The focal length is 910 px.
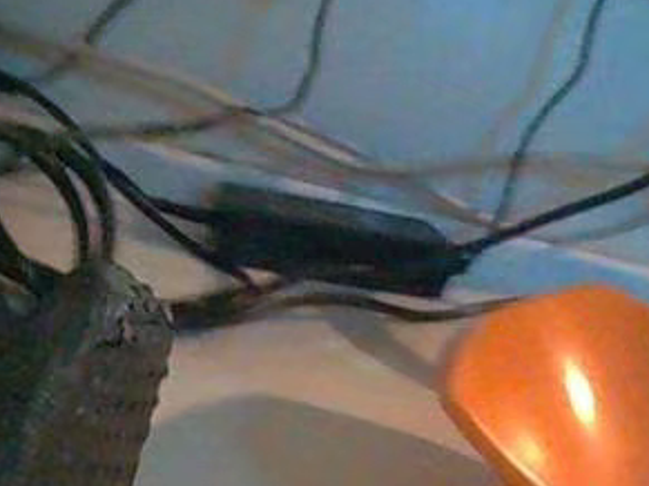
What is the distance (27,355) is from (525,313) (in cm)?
24.5

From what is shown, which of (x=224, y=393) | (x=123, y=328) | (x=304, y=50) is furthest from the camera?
(x=304, y=50)

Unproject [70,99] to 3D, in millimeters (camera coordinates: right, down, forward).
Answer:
(-141, -80, 505)

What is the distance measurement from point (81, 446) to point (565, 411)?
239 millimetres

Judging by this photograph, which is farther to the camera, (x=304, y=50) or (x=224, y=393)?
(x=304, y=50)

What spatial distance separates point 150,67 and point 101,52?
2.8cm

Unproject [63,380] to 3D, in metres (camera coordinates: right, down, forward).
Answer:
(-0.022, 0.011, 0.076)

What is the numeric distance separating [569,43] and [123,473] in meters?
0.463

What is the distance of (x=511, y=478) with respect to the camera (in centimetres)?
19.0

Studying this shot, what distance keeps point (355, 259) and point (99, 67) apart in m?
0.177

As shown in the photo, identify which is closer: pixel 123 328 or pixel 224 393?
pixel 123 328

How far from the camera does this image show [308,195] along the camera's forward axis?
0.530m

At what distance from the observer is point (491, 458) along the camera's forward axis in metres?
0.194

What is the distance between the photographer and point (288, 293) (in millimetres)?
445

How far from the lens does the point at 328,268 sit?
0.472 m

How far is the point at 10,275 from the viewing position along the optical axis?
1.123 feet

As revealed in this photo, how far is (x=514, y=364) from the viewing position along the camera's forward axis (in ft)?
0.925

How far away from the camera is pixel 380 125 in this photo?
52.1 cm

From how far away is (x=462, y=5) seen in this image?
493mm

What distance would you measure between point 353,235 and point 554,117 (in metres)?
0.139

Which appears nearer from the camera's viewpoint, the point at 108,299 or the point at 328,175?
the point at 108,299

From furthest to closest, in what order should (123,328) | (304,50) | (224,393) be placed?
(304,50) → (224,393) → (123,328)

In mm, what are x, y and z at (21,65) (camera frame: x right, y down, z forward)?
(-166, -97, 498)
